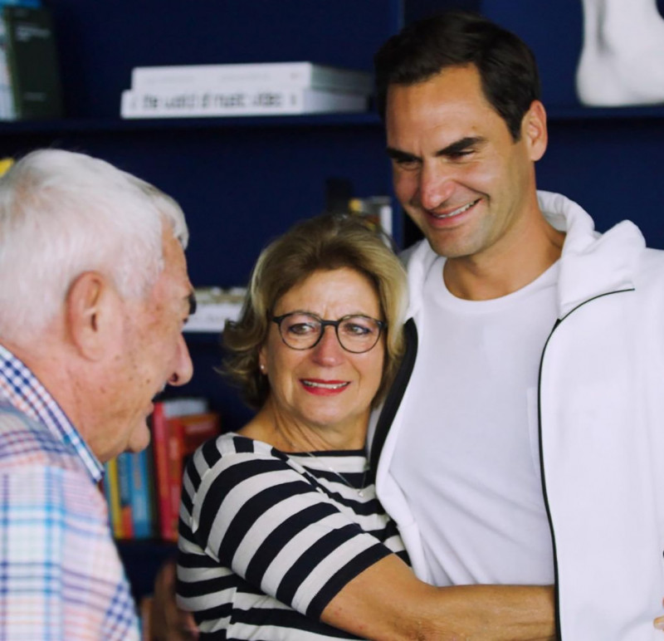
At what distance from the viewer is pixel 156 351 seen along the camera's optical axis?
1.24 m

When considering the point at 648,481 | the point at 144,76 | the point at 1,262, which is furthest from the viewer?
the point at 144,76

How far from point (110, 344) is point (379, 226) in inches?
46.6

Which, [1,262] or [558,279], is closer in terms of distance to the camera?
[1,262]

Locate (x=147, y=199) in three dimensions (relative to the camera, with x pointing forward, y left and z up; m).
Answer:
(1.23, 0.25, 0.16)

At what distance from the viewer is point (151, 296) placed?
3.97 ft

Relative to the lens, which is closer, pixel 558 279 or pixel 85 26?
pixel 558 279

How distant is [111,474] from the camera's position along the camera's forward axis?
285cm

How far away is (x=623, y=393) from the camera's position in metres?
1.70

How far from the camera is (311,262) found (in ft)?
6.37

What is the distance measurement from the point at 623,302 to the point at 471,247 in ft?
1.13

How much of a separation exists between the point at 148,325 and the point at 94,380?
4.3 inches

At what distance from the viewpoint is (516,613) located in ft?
5.52

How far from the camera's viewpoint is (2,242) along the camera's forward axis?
1.12 m

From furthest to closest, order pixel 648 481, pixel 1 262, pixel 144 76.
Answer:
1. pixel 144 76
2. pixel 648 481
3. pixel 1 262

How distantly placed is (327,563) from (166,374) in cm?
56

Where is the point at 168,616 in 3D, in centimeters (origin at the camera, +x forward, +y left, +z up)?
(147, 26, -47)

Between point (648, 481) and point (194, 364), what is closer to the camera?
point (648, 481)

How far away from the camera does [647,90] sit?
234 cm

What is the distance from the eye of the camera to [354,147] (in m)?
2.94

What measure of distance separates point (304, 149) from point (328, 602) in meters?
1.73

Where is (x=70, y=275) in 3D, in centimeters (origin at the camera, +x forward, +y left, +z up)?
(110, 31, 5)

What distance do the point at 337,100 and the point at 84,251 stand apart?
5.50 ft
